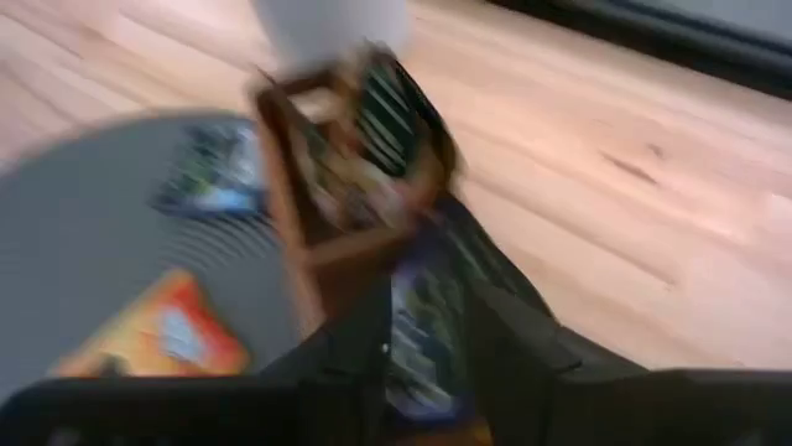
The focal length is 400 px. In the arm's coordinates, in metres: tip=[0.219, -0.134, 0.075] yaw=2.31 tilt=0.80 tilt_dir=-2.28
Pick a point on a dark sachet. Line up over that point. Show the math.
Dark sachet: at (426, 335)
Where the gripper would land: (433, 311)
Offset right in the image ~ -0.003 m
Offset up in the image ~ -0.007 m
Image right, in the arm's axes = (cos(yaw), sin(yaw)) = (cos(2.31), sin(2.31)) = (-0.674, 0.739)
Image up, in the arm's axes = (-sin(yaw), cos(yaw)) = (-0.739, -0.674)
Move = offset right * image right + offset up * image up = -0.003 * (-0.674, 0.739) + (-0.007) * (-0.739, -0.674) = (0.007, 0.003) m
Target = tip + move = (0.219, -0.134) + (0.007, 0.003) = (0.226, -0.131) m
Length of the move = sqrt(0.007**2 + 0.003**2) = 0.008 m
Lined up already (within 0.02 m)? 0.008 < 0.02, so yes
